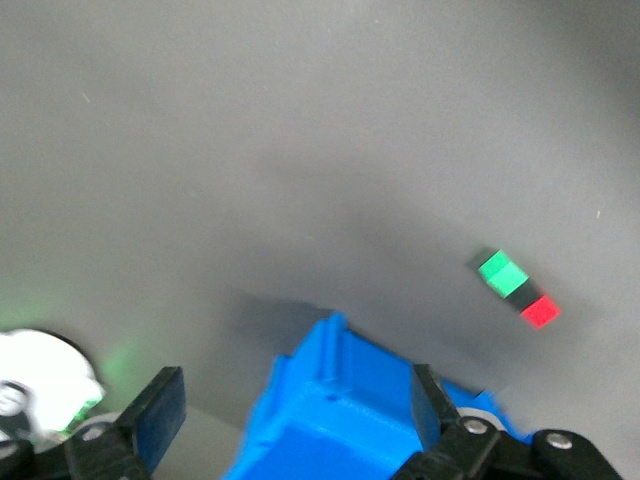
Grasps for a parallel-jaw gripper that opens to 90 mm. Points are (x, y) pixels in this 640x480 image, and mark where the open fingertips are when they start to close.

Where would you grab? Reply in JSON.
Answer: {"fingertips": [[501, 301], [537, 276]]}

